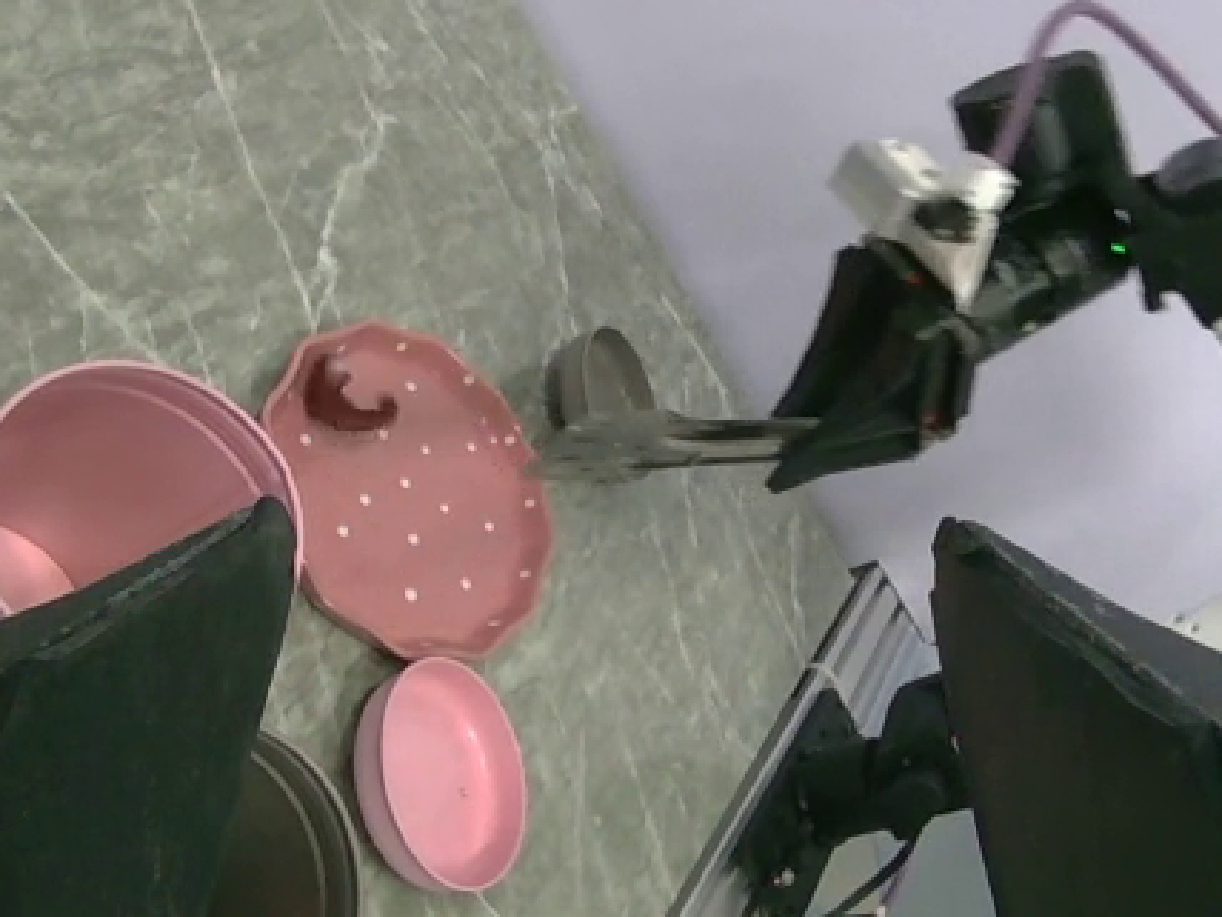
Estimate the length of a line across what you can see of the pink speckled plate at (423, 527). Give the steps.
True size ≈ 19.4 cm
Edge pixels: (370, 324), (454, 659)
Size in pixels = √((454 − 370)² + (659 − 324)²) = 345 px
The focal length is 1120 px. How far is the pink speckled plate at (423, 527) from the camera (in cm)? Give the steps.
Distance = focal length × true size ÷ size in pixels = 1120 × 19.4 ÷ 345 = 63.0 cm
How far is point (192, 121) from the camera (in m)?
0.617
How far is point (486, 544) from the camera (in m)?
0.649
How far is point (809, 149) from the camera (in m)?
0.943
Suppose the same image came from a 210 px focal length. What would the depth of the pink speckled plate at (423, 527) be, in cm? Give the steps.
Distance = focal length × true size ÷ size in pixels = 210 × 19.4 ÷ 345 = 11.8 cm
